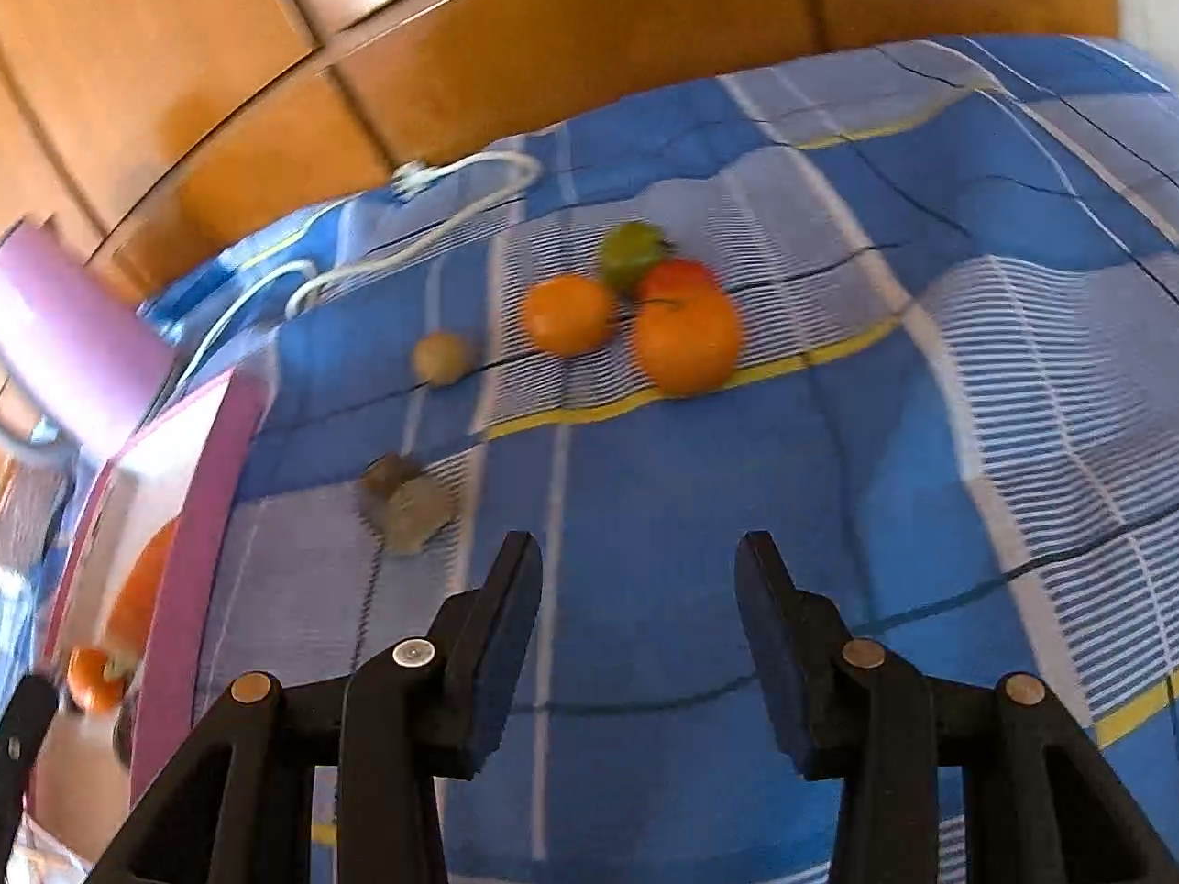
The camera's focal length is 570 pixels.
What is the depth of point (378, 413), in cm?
25.6
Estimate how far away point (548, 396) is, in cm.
22.3
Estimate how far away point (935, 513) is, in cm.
12.6
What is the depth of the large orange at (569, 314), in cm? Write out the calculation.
Physical size ≈ 3.9 cm
Edges: (524, 330), (615, 299)
Size in the image = √((615 − 524)² + (330 − 299)²) = 96 px
Distance = focal length × physical size ÷ size in the image = 570 × 3.9 ÷ 96 = 23.2 cm
